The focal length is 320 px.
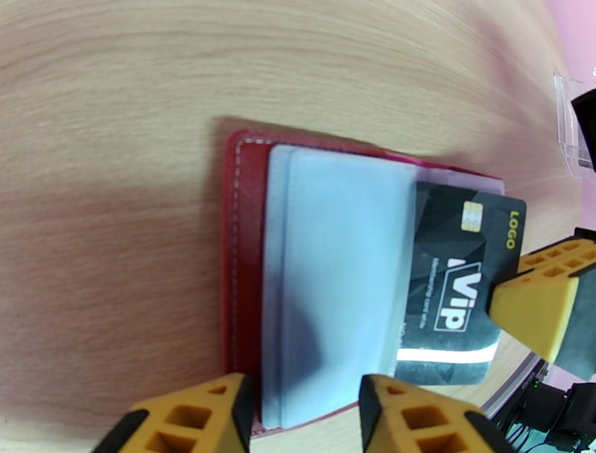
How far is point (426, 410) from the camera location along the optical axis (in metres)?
0.07

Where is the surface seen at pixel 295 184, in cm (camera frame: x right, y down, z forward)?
(-0.1, -1.3, 8.5)

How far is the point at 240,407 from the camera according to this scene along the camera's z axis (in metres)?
0.08

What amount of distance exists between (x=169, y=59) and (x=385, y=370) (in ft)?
0.44

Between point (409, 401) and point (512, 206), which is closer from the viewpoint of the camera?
point (409, 401)

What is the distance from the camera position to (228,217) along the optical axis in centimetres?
8.2

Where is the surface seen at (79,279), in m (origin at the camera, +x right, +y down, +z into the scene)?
(-0.060, 0.012, 0.068)

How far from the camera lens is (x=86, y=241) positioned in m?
0.07

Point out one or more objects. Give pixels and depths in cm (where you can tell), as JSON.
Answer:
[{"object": "clear sleeve", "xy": [343, 284]}, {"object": "dark card", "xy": [462, 299], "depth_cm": 11.2}]

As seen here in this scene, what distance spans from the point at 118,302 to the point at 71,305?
15 mm

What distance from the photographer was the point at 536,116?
0.20m

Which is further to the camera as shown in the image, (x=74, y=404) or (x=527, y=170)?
(x=527, y=170)

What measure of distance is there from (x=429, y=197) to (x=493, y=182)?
52 millimetres

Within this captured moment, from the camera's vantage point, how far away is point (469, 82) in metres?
0.14

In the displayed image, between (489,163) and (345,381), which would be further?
(489,163)

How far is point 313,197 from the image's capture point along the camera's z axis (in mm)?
88

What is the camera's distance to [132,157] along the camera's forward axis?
7.2 cm

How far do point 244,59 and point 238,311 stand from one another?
0.07 metres
